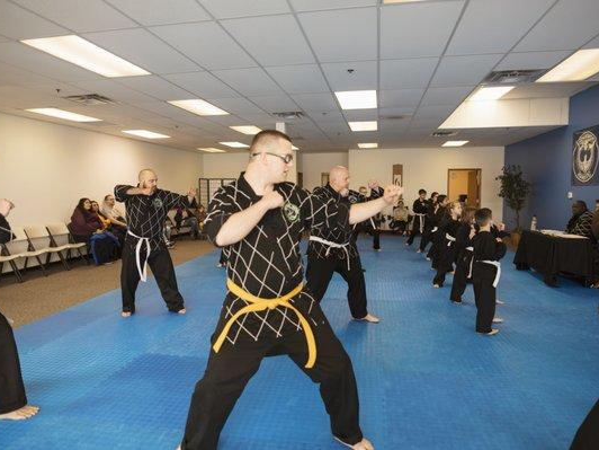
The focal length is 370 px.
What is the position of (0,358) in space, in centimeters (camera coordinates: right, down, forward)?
(-165, 73, 210)

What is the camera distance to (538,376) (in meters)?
2.56

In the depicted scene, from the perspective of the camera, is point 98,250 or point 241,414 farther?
point 98,250

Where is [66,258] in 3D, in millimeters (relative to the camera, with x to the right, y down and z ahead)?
(-4586, 667, 7494)

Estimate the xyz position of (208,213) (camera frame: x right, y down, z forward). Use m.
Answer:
(-0.36, -0.04, 1.48)

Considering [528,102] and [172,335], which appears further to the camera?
[528,102]

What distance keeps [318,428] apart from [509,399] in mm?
1212

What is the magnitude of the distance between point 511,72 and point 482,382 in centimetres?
378

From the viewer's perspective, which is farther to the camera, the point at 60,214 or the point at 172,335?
the point at 60,214

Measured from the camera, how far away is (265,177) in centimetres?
160

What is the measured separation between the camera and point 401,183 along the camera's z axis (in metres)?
11.8

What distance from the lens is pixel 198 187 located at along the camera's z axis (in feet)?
41.9

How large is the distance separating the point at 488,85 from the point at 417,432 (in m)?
4.68

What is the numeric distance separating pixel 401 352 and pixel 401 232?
8669 mm

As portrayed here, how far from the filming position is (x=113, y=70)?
4265 millimetres

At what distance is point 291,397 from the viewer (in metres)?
2.32

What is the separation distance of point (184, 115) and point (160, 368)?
4.96 m

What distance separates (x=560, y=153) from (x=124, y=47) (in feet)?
26.0

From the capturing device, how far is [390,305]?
13.8 feet

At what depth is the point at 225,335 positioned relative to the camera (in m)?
1.57

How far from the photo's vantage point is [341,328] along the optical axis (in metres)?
3.49

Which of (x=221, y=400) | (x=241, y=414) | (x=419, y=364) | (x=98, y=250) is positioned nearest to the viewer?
(x=221, y=400)

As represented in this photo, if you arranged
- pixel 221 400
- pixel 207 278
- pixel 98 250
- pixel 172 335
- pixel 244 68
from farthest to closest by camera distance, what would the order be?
pixel 98 250 > pixel 207 278 > pixel 244 68 > pixel 172 335 > pixel 221 400
